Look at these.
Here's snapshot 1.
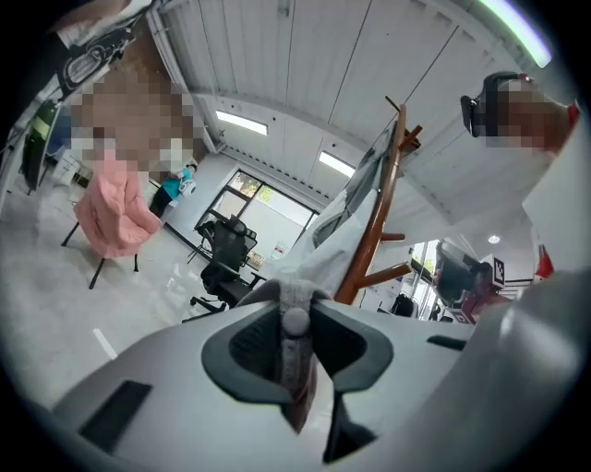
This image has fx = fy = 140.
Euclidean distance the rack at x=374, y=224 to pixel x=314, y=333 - 0.23 meters
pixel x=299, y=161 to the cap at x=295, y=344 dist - 3.33 meters
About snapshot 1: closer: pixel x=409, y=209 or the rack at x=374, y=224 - the rack at x=374, y=224
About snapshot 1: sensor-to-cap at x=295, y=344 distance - 0.08 meters
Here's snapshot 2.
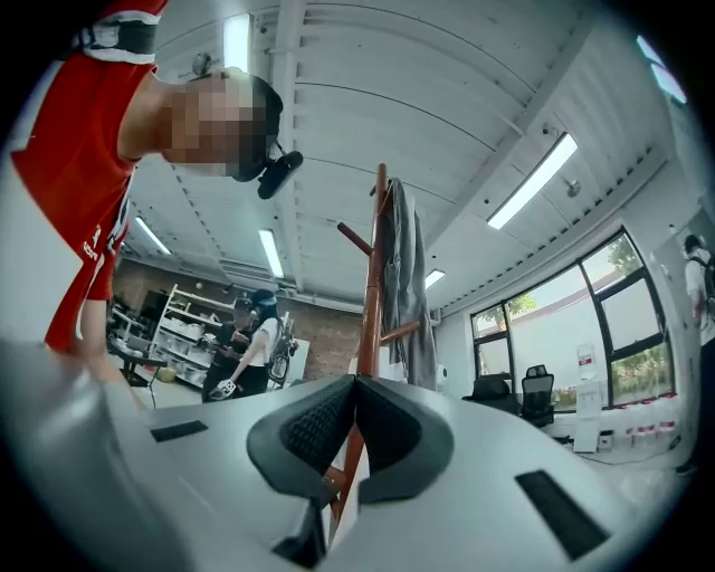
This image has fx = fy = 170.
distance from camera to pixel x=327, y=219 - 2.28 meters
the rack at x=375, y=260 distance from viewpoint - 0.32 meters
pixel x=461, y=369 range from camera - 3.31 meters
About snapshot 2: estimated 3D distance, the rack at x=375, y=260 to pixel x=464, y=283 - 3.66 meters
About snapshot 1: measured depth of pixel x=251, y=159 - 3.64 meters
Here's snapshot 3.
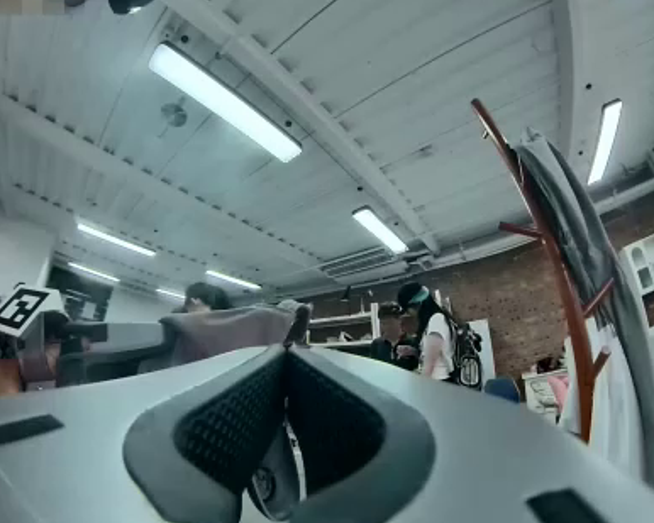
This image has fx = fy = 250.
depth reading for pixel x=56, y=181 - 2.33 meters
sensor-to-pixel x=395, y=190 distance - 2.86 meters
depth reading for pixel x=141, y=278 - 4.84 meters
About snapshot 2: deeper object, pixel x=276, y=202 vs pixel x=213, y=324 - pixel x=213, y=324
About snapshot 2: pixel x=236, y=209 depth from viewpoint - 2.18 meters
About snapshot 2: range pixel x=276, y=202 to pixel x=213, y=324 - 3.05 meters
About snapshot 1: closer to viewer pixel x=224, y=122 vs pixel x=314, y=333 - pixel x=314, y=333
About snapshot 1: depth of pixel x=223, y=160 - 3.58 meters
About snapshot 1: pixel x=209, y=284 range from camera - 1.13 meters
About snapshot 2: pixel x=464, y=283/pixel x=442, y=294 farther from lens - pixel x=442, y=294
